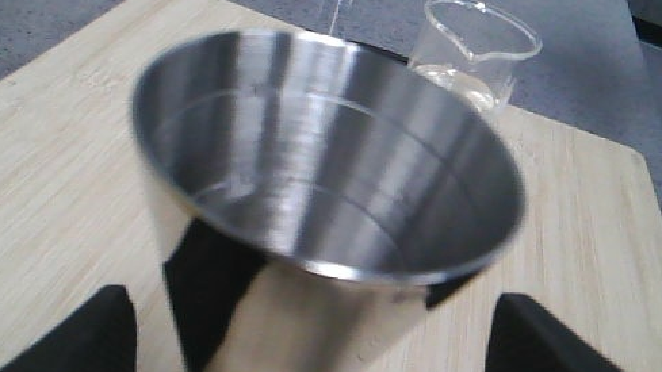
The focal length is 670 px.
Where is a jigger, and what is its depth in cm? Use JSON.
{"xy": [331, 194], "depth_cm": 10.3}
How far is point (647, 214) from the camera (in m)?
0.306
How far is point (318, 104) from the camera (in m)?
0.099
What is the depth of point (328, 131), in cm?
10.0
